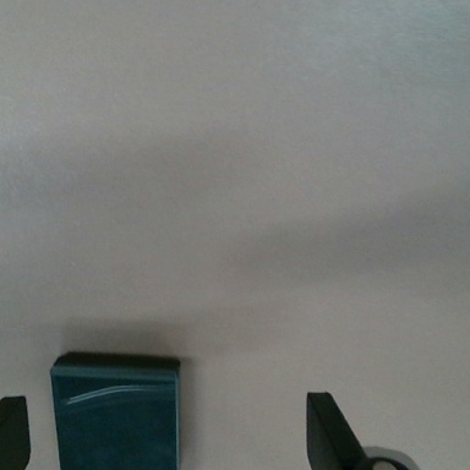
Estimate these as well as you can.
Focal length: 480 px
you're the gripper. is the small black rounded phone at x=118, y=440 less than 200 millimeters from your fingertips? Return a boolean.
True
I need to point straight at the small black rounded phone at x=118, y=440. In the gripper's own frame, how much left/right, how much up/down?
Left: 33 millimeters and down: 68 millimeters
